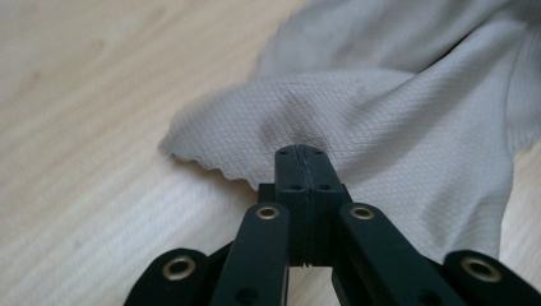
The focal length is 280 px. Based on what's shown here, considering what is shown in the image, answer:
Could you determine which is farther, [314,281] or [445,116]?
[445,116]

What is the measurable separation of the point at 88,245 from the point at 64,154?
54 mm

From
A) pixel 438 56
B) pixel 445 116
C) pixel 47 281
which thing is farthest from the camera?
pixel 438 56

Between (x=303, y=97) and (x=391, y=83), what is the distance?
62 millimetres

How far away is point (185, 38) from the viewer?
0.619 ft

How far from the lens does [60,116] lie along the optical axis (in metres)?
0.161

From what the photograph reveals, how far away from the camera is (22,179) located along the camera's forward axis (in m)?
0.144

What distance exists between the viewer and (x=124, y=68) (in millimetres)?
177

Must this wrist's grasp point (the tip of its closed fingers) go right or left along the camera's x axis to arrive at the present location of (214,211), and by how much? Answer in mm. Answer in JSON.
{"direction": "left", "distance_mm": 37}

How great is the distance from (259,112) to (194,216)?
0.197ft

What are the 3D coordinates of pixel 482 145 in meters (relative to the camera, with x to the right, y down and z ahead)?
(0.110, -0.004, 0.143)

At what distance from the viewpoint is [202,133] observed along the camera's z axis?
0.131 m

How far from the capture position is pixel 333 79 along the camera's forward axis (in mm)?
153

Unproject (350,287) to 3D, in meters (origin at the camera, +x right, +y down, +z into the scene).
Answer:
(0.019, 0.033, 0.067)

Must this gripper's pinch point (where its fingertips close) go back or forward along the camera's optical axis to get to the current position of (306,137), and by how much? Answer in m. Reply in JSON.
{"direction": "forward", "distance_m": 0.020}

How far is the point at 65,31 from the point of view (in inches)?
7.53

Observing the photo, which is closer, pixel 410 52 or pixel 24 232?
pixel 24 232

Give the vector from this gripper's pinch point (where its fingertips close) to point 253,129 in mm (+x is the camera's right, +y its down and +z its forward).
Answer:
(-18, -19, 17)

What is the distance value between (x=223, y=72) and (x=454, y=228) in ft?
0.489

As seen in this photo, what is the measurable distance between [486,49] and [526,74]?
0.110 ft

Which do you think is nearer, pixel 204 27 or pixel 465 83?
pixel 465 83

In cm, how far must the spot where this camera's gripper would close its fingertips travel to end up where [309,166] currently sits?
1.9

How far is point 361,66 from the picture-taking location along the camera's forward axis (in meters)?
0.175

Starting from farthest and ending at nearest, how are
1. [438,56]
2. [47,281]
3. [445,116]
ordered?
[438,56] → [445,116] → [47,281]

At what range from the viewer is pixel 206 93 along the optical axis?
0.553 feet

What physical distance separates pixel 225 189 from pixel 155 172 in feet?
0.129

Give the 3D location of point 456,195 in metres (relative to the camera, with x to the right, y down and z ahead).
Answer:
(0.085, 0.019, 0.125)
